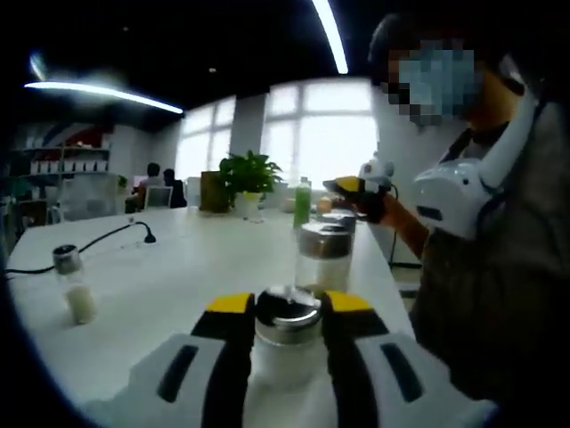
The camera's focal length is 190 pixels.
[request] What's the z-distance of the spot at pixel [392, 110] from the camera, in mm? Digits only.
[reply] 2059
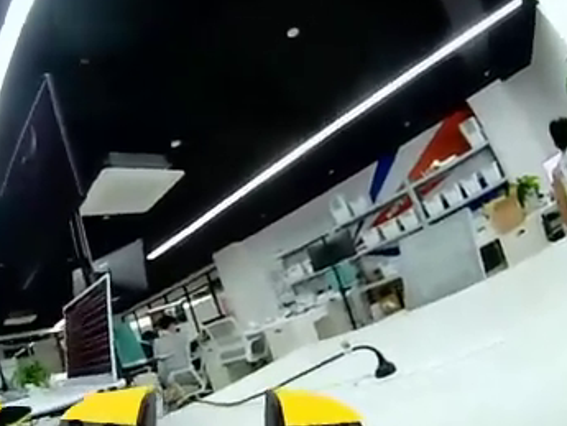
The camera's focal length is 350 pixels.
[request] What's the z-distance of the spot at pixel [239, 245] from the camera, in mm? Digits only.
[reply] 5573
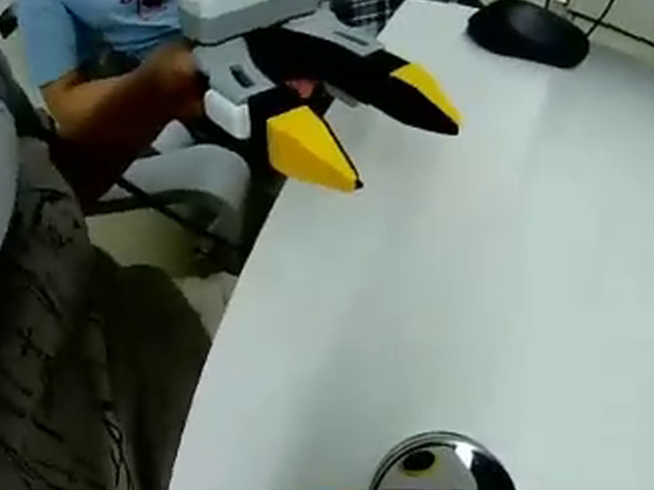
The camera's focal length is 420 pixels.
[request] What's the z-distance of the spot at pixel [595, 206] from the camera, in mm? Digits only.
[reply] 230
